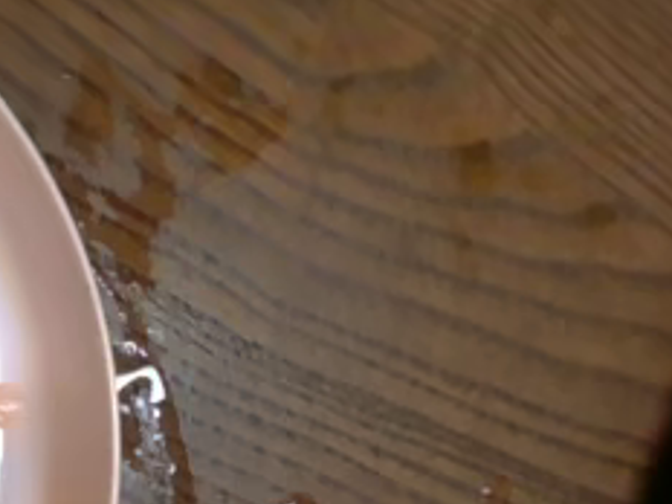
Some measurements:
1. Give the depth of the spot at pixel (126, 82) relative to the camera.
185 mm
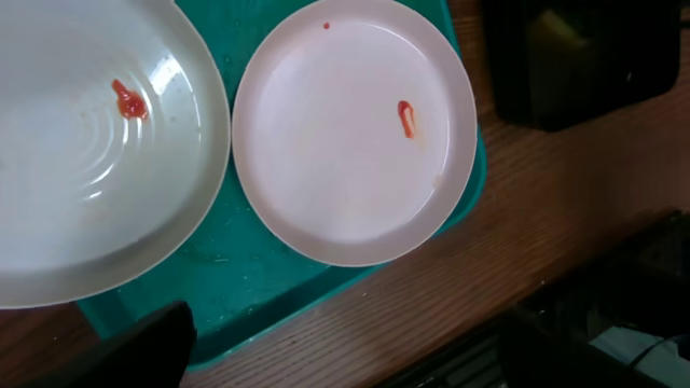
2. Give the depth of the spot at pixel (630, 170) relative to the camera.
390 mm
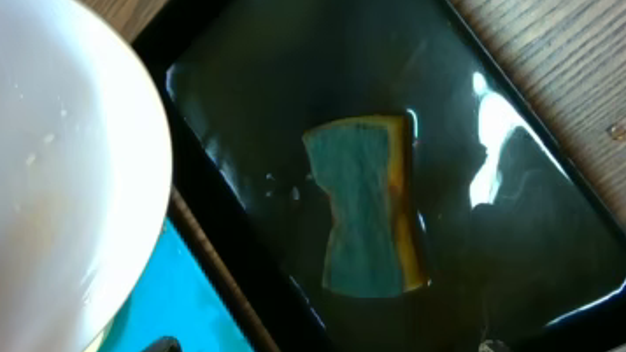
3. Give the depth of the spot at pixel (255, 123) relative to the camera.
346 mm
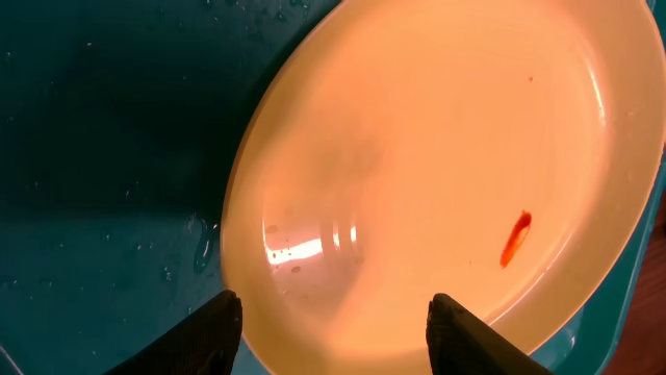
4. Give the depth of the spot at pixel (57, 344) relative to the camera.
117 mm
